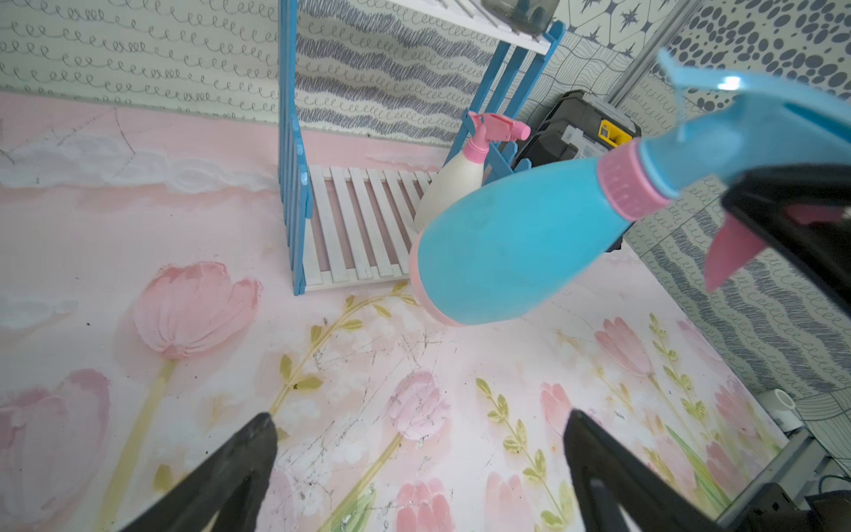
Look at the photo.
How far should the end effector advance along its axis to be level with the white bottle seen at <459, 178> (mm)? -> 334 mm.
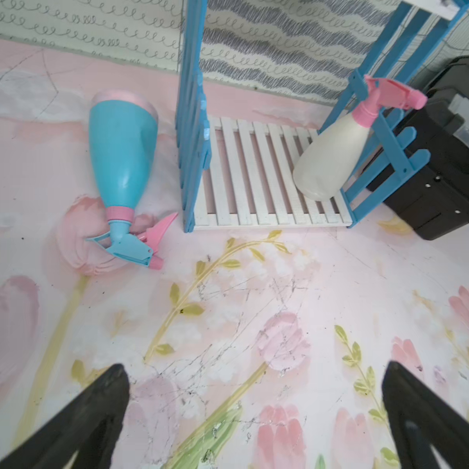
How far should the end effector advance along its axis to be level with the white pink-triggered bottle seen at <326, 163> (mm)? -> 328 mm.
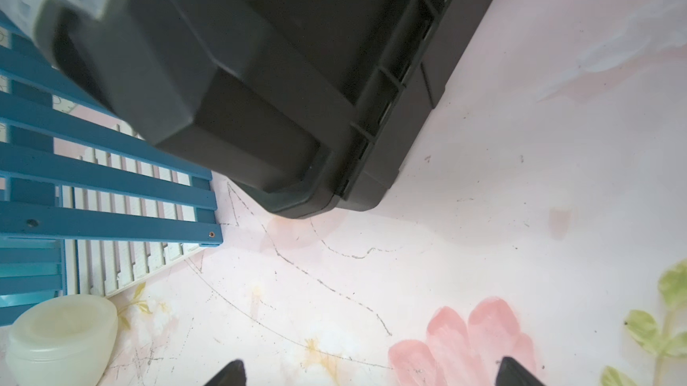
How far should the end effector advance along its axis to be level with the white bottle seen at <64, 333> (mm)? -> 143 mm.
